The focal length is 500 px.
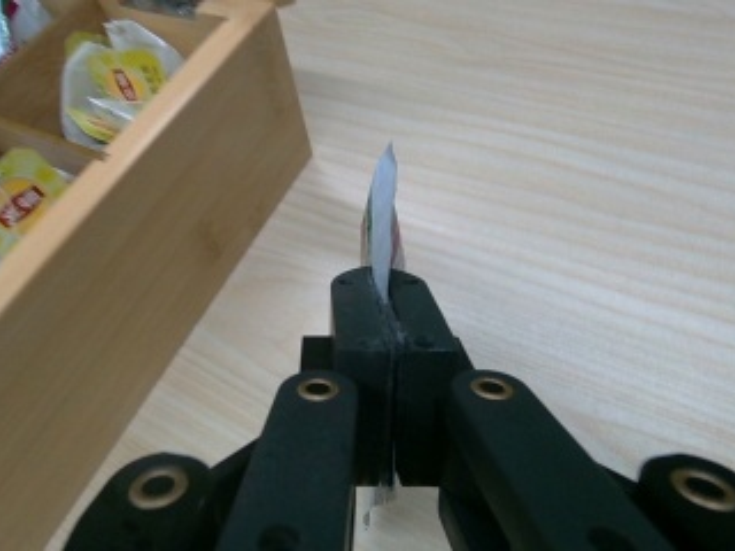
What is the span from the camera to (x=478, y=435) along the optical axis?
64 millimetres

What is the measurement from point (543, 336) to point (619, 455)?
43 millimetres

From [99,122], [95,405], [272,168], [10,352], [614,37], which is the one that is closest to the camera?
[10,352]

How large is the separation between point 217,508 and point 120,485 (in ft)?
0.04

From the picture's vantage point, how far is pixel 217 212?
17.9 cm

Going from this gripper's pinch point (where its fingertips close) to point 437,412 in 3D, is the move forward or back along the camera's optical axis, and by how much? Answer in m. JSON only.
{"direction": "back", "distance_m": 0.033}

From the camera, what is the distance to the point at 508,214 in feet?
0.67

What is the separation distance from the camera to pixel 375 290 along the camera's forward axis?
3.94 inches

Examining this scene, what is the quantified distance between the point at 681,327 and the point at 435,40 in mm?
184

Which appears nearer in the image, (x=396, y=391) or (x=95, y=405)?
(x=396, y=391)

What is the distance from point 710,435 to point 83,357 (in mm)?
188

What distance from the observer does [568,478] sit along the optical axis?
0.185 ft

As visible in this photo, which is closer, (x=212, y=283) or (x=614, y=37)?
(x=212, y=283)

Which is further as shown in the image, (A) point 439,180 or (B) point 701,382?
(A) point 439,180

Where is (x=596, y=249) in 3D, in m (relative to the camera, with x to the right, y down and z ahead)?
(0.085, -0.010, 0.194)

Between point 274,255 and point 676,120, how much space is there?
7.12 inches

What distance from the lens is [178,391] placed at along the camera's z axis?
0.18m

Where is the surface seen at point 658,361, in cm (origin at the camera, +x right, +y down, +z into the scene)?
(9.4, 2.8, 16.9)

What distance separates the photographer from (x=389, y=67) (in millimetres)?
260

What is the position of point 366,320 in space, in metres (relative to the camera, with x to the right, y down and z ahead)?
(0.000, 0.008, 0.087)

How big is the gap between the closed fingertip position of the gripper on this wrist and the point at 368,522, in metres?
0.06

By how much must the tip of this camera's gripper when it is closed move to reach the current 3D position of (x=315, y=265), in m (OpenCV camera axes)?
(-0.021, -0.013, 0.088)

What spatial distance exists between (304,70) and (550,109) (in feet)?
0.41

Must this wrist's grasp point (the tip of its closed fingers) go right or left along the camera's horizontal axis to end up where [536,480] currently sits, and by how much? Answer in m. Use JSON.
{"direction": "right", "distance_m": 0.018}

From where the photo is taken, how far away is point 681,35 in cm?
25.1

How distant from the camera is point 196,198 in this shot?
16.6 cm

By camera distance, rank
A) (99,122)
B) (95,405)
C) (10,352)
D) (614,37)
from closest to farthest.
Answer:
1. (10,352)
2. (95,405)
3. (99,122)
4. (614,37)
